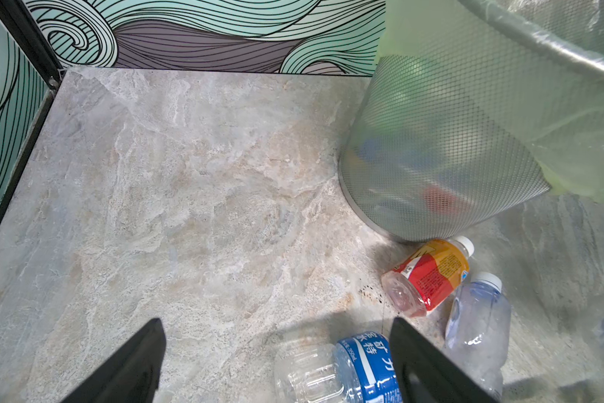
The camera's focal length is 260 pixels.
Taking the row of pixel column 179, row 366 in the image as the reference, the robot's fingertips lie above it.
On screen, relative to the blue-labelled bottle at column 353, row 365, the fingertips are higher.
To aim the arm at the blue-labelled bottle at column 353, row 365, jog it 7.8 centimetres right and 19.4 centimetres down.
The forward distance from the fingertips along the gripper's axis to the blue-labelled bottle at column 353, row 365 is 9.3 centimetres.
